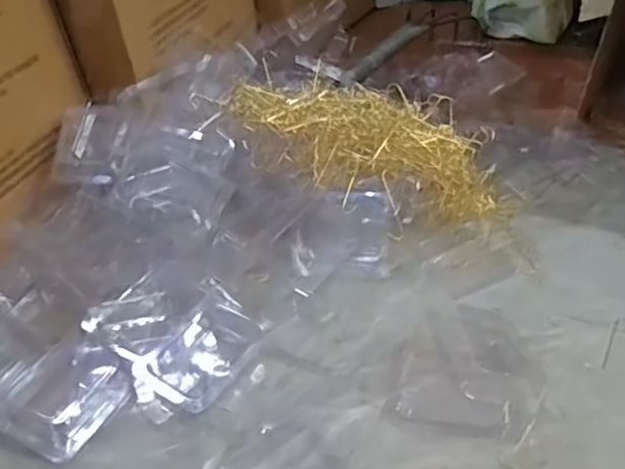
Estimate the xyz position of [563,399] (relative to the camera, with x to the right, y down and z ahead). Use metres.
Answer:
(0.173, 0.112, 0.441)

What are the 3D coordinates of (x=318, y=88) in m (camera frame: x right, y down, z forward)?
(0.006, -0.138, 0.577)

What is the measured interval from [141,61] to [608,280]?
50.0 centimetres

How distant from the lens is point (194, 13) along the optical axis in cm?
73.2

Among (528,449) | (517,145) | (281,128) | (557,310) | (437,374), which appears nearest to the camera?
(528,449)

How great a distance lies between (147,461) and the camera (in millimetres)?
441

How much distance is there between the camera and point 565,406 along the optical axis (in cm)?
43.7

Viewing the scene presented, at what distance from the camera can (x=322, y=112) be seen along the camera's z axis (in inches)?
21.78

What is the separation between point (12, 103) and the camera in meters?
0.596

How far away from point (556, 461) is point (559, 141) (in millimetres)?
377

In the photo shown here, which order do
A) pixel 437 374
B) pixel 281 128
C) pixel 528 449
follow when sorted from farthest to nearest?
1. pixel 281 128
2. pixel 437 374
3. pixel 528 449

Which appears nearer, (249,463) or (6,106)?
(249,463)

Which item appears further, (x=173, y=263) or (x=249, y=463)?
(x=173, y=263)

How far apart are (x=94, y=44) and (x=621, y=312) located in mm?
560

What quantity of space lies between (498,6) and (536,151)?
0.323m

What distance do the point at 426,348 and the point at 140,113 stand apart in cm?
35.9

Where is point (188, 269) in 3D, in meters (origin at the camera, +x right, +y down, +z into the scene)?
(-0.106, 0.029, 0.537)

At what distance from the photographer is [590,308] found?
503 millimetres

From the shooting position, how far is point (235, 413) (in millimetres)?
459

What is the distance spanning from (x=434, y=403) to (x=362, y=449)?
60 millimetres

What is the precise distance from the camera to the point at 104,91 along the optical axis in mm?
672

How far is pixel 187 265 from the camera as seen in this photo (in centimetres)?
53.8

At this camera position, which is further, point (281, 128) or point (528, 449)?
point (281, 128)
